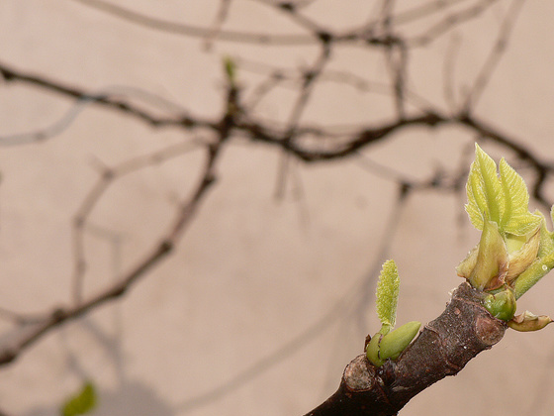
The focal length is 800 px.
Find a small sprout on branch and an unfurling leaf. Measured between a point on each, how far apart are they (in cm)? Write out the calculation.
Small sprout on branch: pixel (518, 237), depth ≈ 13.6 cm
Unfurling leaf: pixel (499, 197), depth ≈ 13.2 cm
Difference across the image ≈ 0.8 cm
Depth difference = 13.6 - 13.2 = 0.4 cm
Total distance = √(difference across the image² + depth difference²) = √(0.8² + 0.4²) = 0.9 cm
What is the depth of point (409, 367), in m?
0.129
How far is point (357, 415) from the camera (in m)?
0.130
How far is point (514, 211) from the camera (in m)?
0.133
